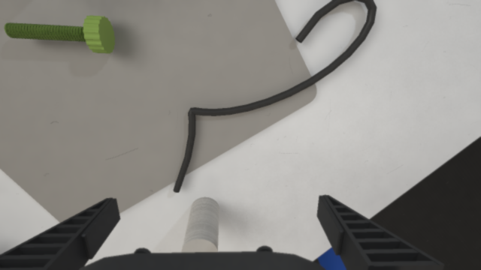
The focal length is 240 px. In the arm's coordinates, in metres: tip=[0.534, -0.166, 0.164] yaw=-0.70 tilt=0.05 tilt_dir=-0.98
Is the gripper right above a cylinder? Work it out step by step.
Cylinder: at (202, 226)
Spot straight below the gripper: (221, 138)
Error right in the image: about -0.017 m
Error up in the image: about -0.062 m
Image right, in the arm's axes = (cos(yaw), sin(yaw)) = (cos(-0.70), sin(-0.70)) = (0.765, -0.644)
Image up, in the arm's axes = (-sin(yaw), cos(yaw)) = (0.644, 0.765)
Move = error right * image right + error up * image up = -0.017 * (0.765, -0.644) + (-0.062) * (0.644, 0.765) = (-0.053, -0.036) m
Target = tip + move = (0.534, -0.166) + (-0.053, -0.036) = (0.481, -0.202) m
Length of the move = sqrt((-0.053)^2 + (-0.036)^2) = 0.064 m
Lined up (within 0.02 m)? 0.064 >= 0.02, so no
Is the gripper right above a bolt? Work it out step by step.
Bolt: at (93, 33)
Spot straight below the gripper: (221, 138)
Error right in the image: about -0.079 m
Error up in the image: about 0.083 m
Image right, in the arm's axes = (cos(yaw), sin(yaw)) = (cos(-0.70), sin(-0.70)) = (0.765, -0.644)
Image up, in the arm's axes = (-sin(yaw), cos(yaw)) = (0.644, 0.765)
Move = error right * image right + error up * image up = -0.079 * (0.765, -0.644) + 0.083 * (0.644, 0.765) = (-0.007, 0.114) m
Target = tip + move = (0.534, -0.166) + (-0.007, 0.114) = (0.527, -0.052) m
Length of the move = sqrt((-0.007)^2 + 0.114^2) = 0.114 m
Lined up (within 0.02 m)? 0.114 >= 0.02, so no
